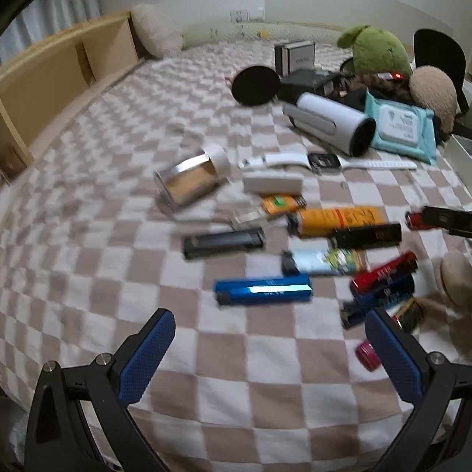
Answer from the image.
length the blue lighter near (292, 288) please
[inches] around 3.1 inches
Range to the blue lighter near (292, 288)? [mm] 182 millimeters, roughly.
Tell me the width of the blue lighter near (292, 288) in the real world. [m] 0.021 meters
